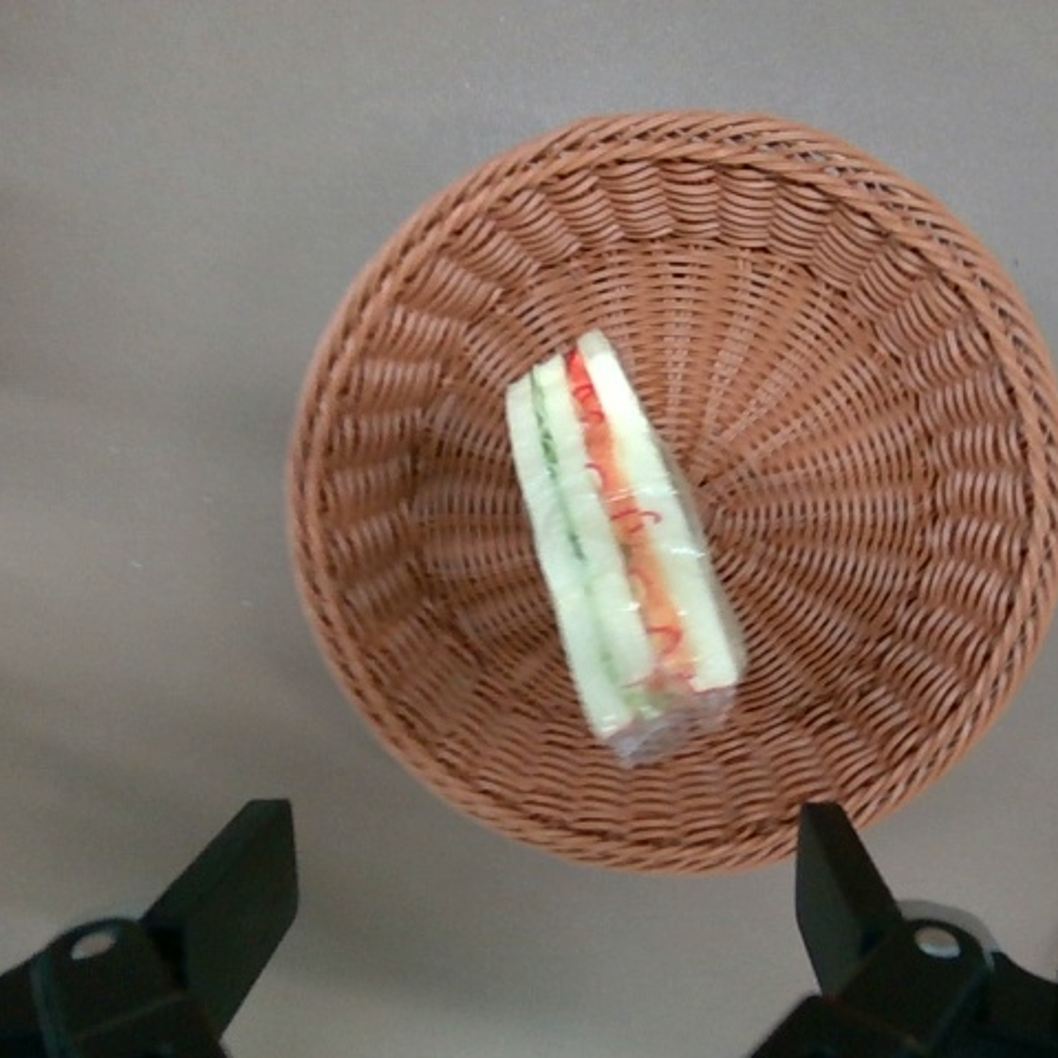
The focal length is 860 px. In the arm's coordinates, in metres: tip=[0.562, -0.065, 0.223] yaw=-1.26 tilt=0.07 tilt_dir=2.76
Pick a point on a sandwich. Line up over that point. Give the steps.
Sandwich: pixel (622, 541)
Spot straight below the gripper: (591, 628)
Gap right in the picture ~ 0.010 m
Gap up in the picture ~ 0.025 m
Picture right, in the arm's axes = (cos(yaw), sin(yaw)) = (cos(-1.26), sin(-1.26)) = (0.306, -0.952)
Picture up, in the arm's axes = (-sin(yaw), cos(yaw)) = (0.952, 0.306)
Move = gap right * picture right + gap up * picture up = 0.010 * (0.306, -0.952) + 0.025 * (0.952, 0.306) = (0.027, -0.002) m
Target = tip + move = (0.562, -0.065) + (0.027, -0.002) = (0.589, -0.067) m
Distance to move = sqrt(0.027**2 + (-0.002)**2) = 0.027 m
Lined up before the move (within 0.02 m)? 0.027 >= 0.02, so no
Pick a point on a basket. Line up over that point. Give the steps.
Basket: pixel (876, 439)
Spot straight below the gripper: (591, 628)
Gap right in the picture ~ 0.111 m
Gap up in the picture ~ 0.048 m
Picture right, in the arm's axes = (cos(yaw), sin(yaw)) = (cos(-1.26), sin(-1.26)) = (0.306, -0.952)
Picture up, in the arm's axes = (-sin(yaw), cos(yaw)) = (0.952, 0.306)
Move = gap right * picture right + gap up * picture up = 0.111 * (0.306, -0.952) + 0.048 * (0.952, 0.306) = (0.080, -0.091) m
Target = tip + move = (0.562, -0.065) + (0.080, -0.091) = (0.642, -0.156) m
Distance to move = sqrt(0.080**2 + (-0.091)**2) = 0.121 m
Lined up before the move (within 0.02 m)? 0.121 >= 0.02, so no
